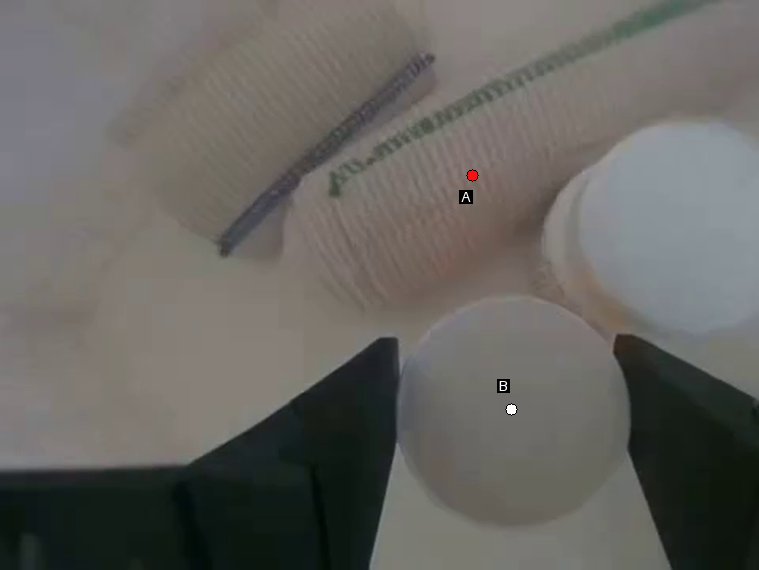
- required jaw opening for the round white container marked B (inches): 1.6
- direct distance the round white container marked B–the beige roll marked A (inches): 3.3
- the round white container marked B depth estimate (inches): 3.5
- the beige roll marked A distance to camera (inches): 6.1
